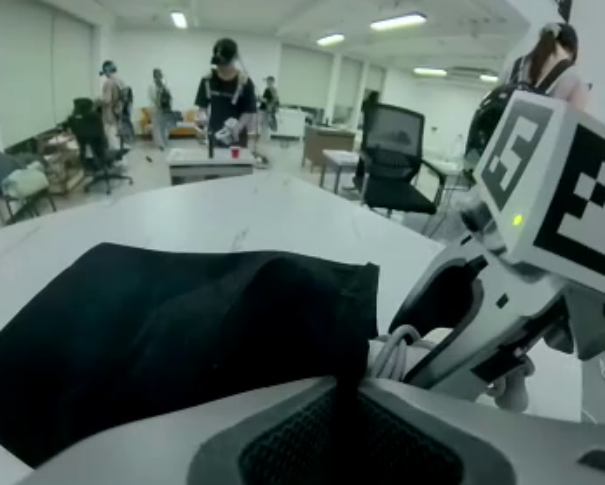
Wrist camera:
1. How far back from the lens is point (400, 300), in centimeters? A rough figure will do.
about 30 cm
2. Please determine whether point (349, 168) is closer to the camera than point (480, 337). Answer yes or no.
no
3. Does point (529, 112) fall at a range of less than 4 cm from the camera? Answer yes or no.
no
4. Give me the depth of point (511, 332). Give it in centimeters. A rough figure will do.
about 10 cm
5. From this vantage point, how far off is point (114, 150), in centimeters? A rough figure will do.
about 297 cm
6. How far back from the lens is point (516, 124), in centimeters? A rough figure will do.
about 10 cm
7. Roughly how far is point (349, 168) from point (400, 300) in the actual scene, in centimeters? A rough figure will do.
about 199 cm
